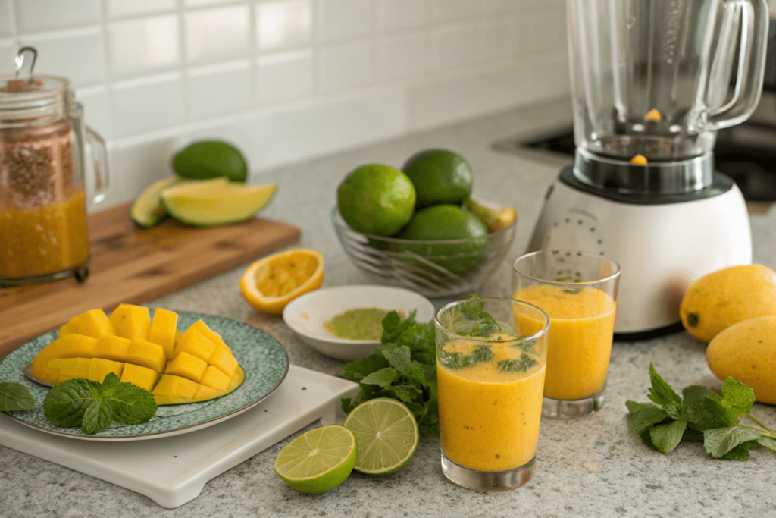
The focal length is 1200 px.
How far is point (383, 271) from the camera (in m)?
0.891
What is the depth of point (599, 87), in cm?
92.0
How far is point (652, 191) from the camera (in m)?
0.829
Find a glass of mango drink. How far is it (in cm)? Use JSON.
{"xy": [489, 390], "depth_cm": 64.8}
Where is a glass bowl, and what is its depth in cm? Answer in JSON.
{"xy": [426, 259], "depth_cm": 86.3}
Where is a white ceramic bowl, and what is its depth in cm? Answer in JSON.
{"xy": [342, 301], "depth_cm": 86.3}
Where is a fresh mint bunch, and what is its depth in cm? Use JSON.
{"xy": [400, 370], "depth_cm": 69.6}
